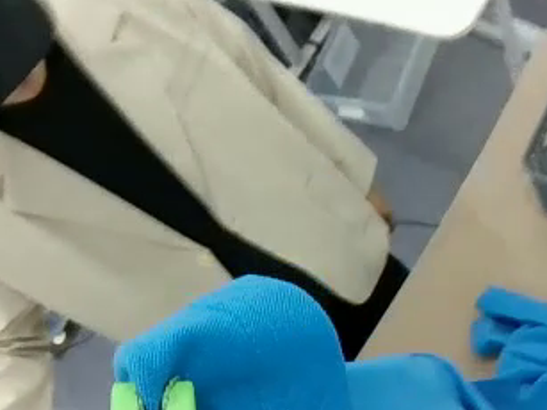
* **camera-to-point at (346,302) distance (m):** 1.04
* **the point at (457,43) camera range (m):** 2.24
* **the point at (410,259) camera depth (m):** 1.97
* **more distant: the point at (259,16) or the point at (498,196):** point at (259,16)
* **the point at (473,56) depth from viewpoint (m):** 2.19
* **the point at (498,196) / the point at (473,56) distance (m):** 1.40
